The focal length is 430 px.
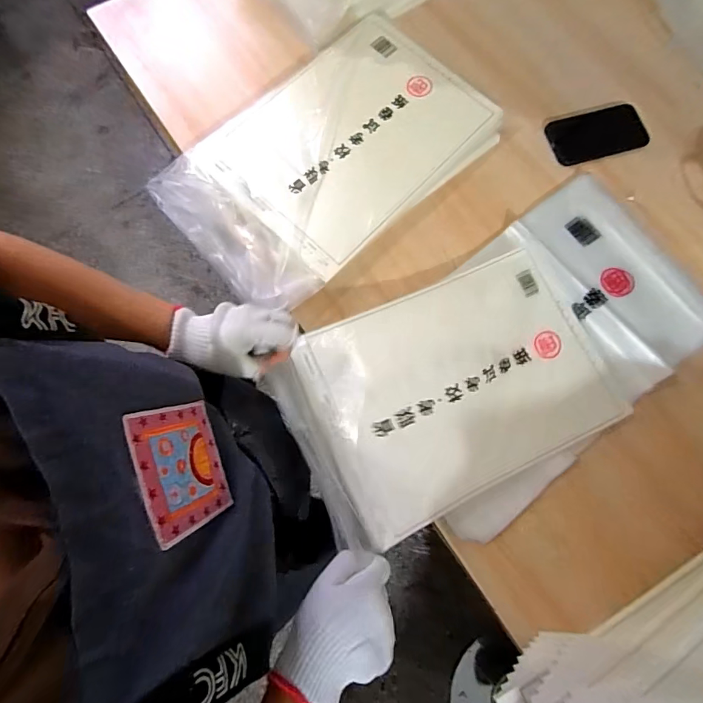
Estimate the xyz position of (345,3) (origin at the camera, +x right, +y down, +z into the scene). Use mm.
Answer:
(-9, -508, 624)

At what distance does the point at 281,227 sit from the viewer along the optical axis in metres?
0.58

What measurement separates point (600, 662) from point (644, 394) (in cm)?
32.9

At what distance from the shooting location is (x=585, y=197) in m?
0.63

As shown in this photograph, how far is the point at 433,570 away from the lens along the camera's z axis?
4.126 ft

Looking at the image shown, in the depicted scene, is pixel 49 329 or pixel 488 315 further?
pixel 488 315

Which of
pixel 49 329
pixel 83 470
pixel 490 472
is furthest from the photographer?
pixel 490 472

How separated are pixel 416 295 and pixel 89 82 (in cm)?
178.8

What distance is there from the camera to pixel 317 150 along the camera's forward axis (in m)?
0.61

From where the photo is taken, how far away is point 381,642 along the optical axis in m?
0.37

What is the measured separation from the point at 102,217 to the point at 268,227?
1.24 m

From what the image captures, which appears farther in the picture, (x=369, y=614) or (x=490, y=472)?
(x=490, y=472)

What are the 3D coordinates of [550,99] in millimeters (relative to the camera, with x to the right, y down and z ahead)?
(311, -393, 669)

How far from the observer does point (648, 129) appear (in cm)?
65.7

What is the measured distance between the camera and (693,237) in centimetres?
62.2

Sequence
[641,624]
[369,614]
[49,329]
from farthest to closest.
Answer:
[641,624] > [369,614] > [49,329]

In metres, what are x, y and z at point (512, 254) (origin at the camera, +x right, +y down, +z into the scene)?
(0.224, -0.135, 0.595)

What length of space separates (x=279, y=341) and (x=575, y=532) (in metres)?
0.45

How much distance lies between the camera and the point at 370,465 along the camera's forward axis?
50.5 centimetres

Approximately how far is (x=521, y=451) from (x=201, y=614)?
408mm

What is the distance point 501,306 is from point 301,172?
1.078 ft

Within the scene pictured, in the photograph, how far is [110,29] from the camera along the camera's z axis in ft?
2.28

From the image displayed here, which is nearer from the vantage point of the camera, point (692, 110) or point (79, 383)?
point (79, 383)
